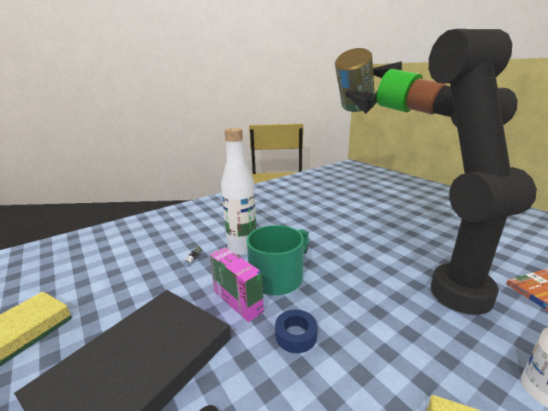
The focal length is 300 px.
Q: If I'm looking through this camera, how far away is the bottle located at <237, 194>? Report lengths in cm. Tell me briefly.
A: 52.4 centimeters.
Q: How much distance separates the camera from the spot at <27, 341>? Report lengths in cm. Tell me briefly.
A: Roughly 38.7 centimeters.
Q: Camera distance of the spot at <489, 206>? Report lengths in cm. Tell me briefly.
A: 35.5 centimeters from the camera.
